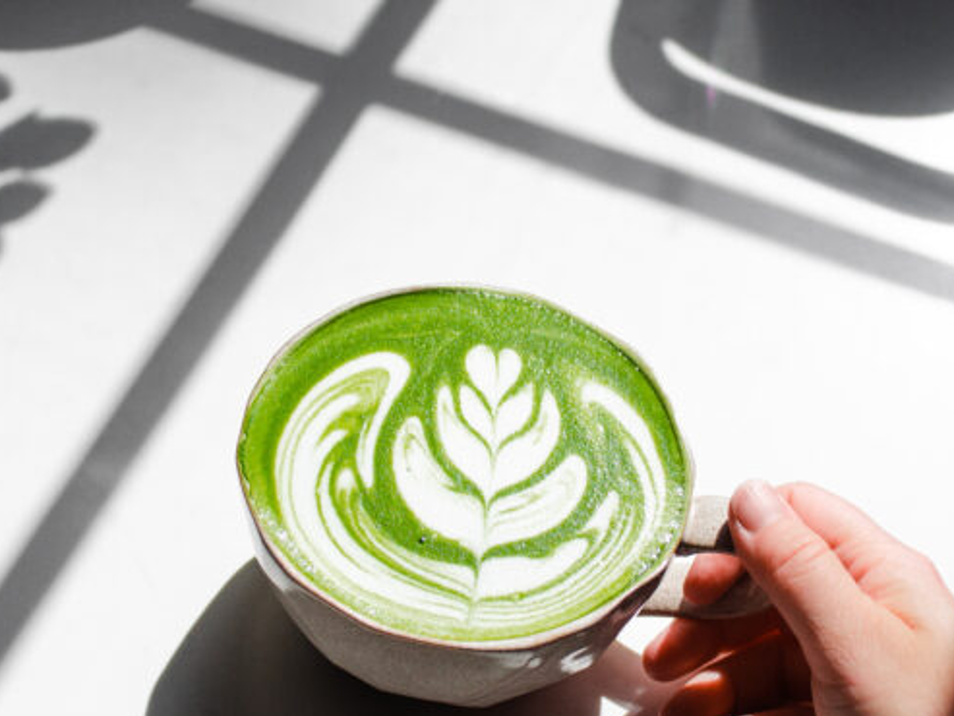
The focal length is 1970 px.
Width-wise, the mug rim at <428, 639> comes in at 10.7 centimetres.
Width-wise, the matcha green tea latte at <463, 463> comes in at 11.2 centimetres.
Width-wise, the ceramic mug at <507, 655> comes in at 11.4 centimetres.
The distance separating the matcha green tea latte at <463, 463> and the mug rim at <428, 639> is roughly 5.8 centimetres.
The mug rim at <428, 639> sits 45.7 centimetres from the camera.
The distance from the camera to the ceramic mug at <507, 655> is 46.1 centimetres.
